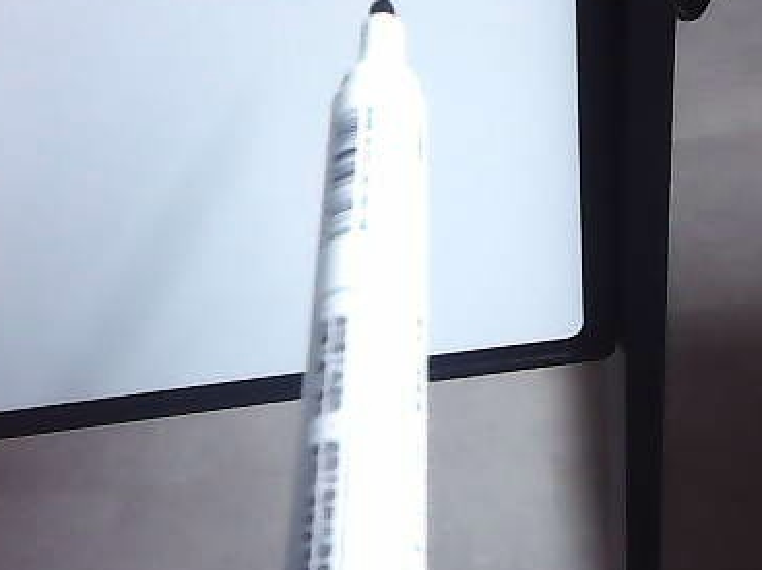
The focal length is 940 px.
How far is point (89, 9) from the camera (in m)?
0.367
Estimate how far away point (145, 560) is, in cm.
130.7
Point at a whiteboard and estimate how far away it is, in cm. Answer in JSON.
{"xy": [54, 87], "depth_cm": 38.2}
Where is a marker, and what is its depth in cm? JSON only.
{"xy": [358, 568], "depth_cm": 9.6}
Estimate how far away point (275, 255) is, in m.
0.435
